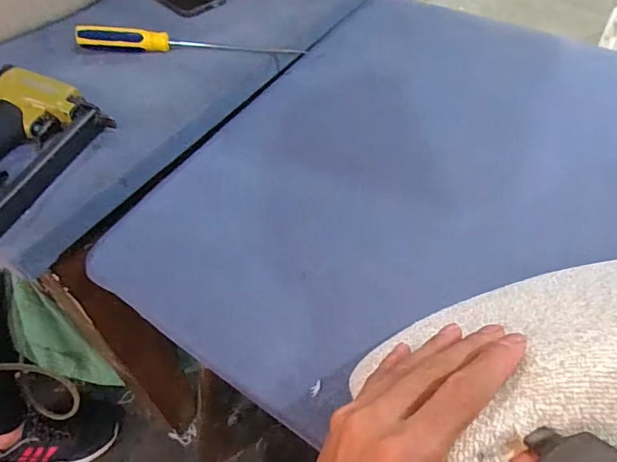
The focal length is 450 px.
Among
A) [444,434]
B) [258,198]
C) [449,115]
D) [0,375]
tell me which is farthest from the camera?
[0,375]

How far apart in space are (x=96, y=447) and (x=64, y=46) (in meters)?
0.87

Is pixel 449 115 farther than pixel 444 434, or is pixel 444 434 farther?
pixel 449 115

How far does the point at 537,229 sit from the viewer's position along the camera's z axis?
48.5cm

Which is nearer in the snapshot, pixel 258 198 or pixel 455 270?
pixel 455 270

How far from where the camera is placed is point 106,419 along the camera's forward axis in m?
1.04

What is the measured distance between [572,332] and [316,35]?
0.58m

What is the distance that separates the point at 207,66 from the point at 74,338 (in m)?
0.47

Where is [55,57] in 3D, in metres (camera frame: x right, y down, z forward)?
(-0.317, -0.218, 0.566)

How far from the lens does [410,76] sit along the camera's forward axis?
25.74 inches

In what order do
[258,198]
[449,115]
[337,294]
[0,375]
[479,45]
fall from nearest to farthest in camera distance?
[337,294]
[258,198]
[449,115]
[479,45]
[0,375]

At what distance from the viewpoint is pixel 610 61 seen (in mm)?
685

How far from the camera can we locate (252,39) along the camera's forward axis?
64.3 cm

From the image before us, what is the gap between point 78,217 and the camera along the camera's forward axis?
17.56 inches

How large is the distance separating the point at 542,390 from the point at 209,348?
0.28 meters

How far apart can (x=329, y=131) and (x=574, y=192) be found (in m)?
0.30

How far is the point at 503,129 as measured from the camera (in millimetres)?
586

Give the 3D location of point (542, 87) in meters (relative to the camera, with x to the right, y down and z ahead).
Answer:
(0.327, -0.200, 0.630)

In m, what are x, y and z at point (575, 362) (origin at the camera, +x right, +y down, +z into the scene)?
(0.127, 0.062, 0.214)

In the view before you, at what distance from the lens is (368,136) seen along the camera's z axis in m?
0.58

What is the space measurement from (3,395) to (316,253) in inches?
40.17

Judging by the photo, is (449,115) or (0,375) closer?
(449,115)

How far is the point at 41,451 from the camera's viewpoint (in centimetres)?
96.9
